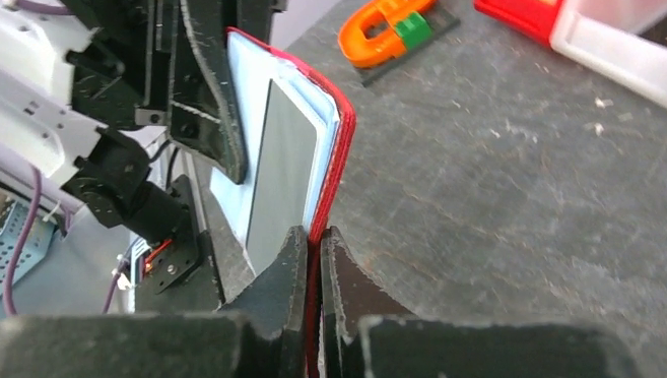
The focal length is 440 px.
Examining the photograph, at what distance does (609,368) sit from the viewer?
0.032 metres

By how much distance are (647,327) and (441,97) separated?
263 mm

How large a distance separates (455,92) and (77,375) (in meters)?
0.428

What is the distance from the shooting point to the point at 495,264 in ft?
0.972

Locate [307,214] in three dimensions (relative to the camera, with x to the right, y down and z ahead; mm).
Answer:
(-9, 8, 140)

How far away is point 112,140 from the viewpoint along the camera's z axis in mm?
475

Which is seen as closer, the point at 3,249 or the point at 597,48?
the point at 597,48

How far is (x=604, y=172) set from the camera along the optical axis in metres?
0.293

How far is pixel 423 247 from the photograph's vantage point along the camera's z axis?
0.337 meters

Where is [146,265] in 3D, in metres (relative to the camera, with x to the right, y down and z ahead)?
(-0.231, 0.095, 0.535)

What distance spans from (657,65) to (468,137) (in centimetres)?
13.9

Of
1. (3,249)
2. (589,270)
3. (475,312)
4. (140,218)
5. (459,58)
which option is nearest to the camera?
(589,270)

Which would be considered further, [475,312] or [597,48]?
[597,48]

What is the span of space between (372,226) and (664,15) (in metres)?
0.276

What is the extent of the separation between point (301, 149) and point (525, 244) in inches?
8.17

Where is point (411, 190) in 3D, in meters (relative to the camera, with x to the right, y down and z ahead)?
(0.067, 0.001, 0.379)

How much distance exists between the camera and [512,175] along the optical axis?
0.332 meters

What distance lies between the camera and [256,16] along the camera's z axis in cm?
24.7

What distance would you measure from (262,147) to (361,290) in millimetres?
110

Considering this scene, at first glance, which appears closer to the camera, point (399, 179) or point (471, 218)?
point (471, 218)

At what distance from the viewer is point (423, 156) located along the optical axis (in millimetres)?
395

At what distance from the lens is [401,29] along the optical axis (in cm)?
49.3

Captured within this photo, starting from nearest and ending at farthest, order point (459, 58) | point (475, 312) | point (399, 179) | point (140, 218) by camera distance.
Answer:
point (475, 312) < point (399, 179) < point (459, 58) < point (140, 218)
